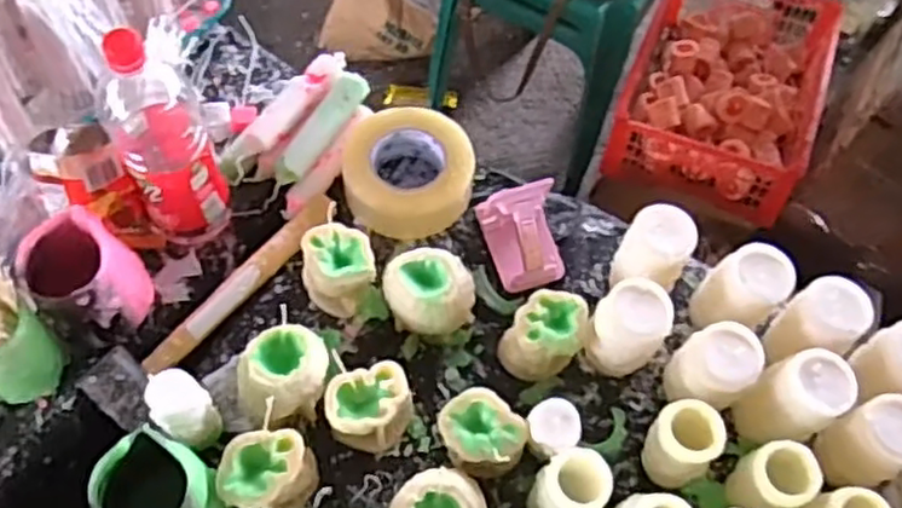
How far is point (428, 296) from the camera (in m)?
0.733
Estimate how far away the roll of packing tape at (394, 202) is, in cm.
85.1
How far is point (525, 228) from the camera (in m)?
0.766
